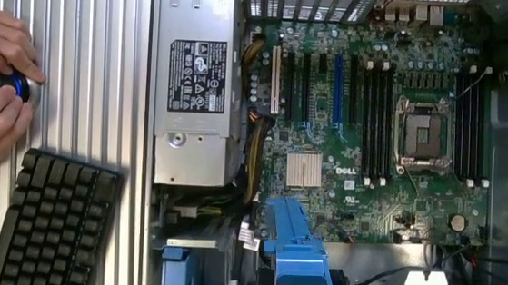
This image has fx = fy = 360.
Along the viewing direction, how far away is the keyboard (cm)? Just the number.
44.8
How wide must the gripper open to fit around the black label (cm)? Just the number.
5.0
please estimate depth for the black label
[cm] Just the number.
31.8
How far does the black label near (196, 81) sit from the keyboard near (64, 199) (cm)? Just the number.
26.6
